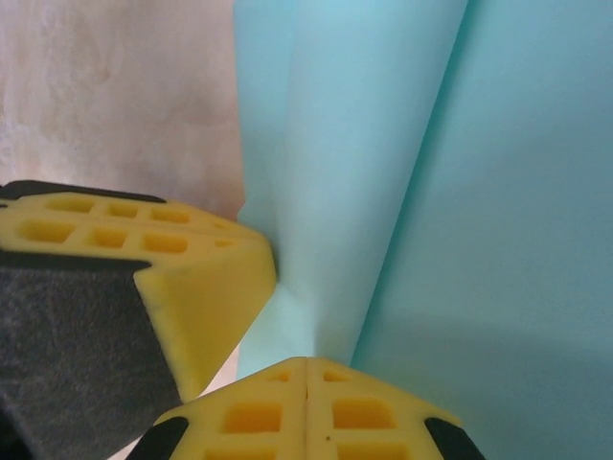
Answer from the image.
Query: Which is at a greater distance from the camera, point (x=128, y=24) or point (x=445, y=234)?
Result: point (x=128, y=24)
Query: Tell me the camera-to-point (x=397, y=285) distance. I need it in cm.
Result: 8.4 cm
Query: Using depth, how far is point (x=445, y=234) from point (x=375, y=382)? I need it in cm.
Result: 3.3 cm
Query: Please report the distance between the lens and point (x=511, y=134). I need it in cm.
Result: 6.5 cm
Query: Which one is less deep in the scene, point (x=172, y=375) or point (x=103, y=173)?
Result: point (x=172, y=375)
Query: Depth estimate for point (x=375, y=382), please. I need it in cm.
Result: 7.6 cm
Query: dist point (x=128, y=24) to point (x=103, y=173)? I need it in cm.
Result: 6.2 cm
